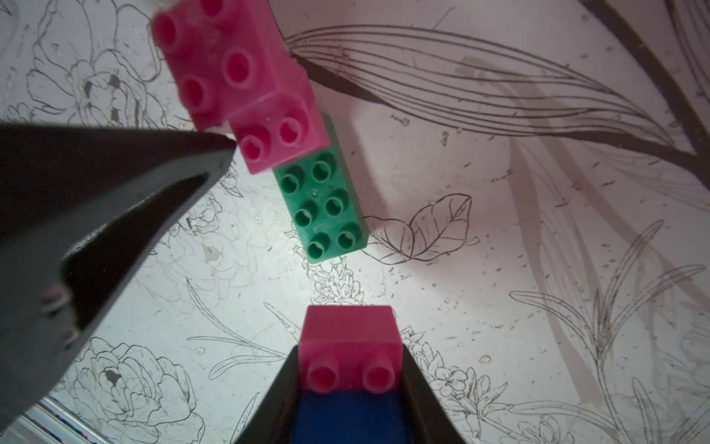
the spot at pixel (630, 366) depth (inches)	5.4
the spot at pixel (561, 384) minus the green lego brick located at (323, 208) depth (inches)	1.1
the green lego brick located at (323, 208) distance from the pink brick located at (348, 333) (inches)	2.2
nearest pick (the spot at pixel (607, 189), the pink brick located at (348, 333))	pink brick located at (348, 333)
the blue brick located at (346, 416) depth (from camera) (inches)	2.6
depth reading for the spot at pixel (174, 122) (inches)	5.6
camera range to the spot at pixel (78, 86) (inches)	5.7
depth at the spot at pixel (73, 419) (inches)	8.9
